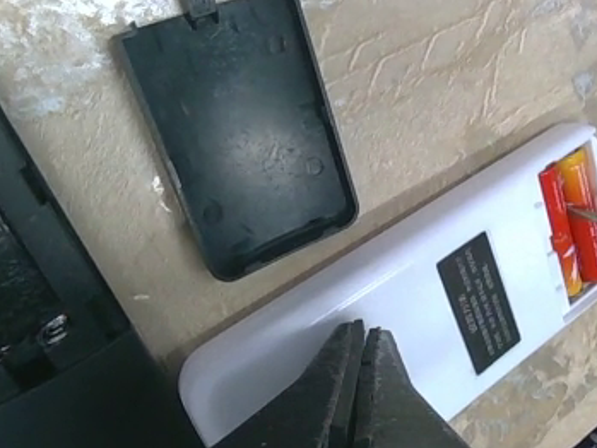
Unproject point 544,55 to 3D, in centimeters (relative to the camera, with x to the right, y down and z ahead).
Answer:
(7.0, -4.8, 18.2)

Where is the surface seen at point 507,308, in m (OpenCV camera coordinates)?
(0.056, 0.023, 0.175)

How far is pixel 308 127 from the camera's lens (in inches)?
6.09

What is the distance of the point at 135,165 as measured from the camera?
0.479 feet

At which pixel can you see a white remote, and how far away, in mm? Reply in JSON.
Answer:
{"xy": [404, 303], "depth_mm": 160}

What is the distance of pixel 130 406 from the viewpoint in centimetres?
14.6

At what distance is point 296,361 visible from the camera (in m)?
0.153

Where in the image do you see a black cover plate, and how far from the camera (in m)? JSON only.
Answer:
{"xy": [236, 127], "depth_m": 0.148}

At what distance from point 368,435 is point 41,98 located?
0.303 ft

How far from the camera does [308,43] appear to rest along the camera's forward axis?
0.147 meters

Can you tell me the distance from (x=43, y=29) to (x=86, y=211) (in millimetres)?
36

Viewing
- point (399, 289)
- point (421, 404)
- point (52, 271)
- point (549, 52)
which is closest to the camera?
point (421, 404)

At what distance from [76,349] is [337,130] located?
2.83 inches

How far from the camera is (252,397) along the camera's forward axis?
0.499 ft

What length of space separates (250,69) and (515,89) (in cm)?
7.8

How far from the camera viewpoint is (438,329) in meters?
0.165

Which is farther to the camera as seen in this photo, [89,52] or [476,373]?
[476,373]

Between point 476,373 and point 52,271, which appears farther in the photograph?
point 476,373

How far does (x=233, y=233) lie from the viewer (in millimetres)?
152
